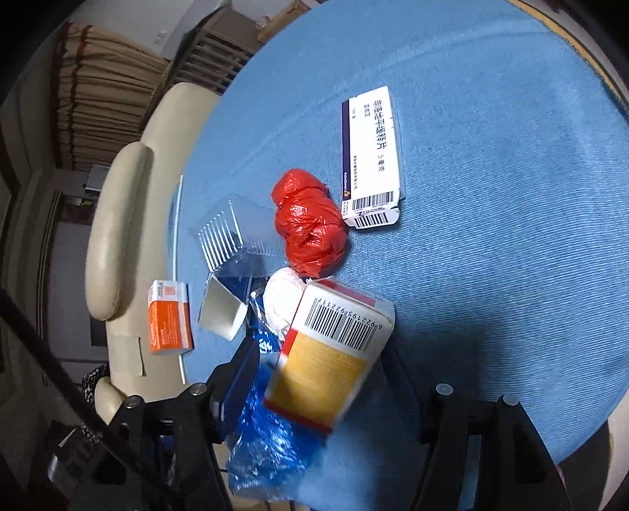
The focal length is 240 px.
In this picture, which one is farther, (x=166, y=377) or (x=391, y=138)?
(x=166, y=377)

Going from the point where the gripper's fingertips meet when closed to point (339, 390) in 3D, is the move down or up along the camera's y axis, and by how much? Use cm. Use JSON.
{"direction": "down", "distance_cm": 2.3}

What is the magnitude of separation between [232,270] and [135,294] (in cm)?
54.5

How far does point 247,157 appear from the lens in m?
0.298

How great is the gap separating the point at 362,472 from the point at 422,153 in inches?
9.20

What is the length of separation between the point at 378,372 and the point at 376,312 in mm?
58

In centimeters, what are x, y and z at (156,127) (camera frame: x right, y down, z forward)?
(-53.3, -48.6, 54.4)

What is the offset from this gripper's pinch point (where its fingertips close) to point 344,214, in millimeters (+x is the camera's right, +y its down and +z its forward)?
(16, -77, 24)

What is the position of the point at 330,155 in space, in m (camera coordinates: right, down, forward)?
(0.010, -0.105, 0.192)

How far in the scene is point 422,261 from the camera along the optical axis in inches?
5.25

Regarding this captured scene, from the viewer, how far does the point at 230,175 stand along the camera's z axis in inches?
12.91

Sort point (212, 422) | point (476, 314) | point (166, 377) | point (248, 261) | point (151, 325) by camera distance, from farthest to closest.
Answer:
point (166, 377)
point (151, 325)
point (248, 261)
point (476, 314)
point (212, 422)

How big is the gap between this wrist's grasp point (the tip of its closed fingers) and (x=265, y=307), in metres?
0.053

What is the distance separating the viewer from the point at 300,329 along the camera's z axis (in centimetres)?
11.6

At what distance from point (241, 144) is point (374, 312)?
339 mm

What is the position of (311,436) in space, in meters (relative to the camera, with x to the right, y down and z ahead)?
(-0.005, 0.119, 0.151)

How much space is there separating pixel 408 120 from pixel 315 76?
6.66 inches

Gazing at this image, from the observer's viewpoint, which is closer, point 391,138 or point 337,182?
point 391,138

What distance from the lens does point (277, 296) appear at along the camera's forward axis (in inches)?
6.26

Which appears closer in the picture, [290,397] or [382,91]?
[290,397]

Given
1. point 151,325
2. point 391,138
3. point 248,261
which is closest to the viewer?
point 391,138

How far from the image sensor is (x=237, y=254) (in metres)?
0.155

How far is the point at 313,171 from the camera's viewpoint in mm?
204

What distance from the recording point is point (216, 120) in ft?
1.506

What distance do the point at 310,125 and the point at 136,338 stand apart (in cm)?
63.5

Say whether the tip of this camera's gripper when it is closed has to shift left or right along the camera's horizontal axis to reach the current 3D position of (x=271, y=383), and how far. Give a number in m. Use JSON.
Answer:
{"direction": "left", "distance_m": 0.027}

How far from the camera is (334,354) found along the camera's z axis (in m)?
0.113
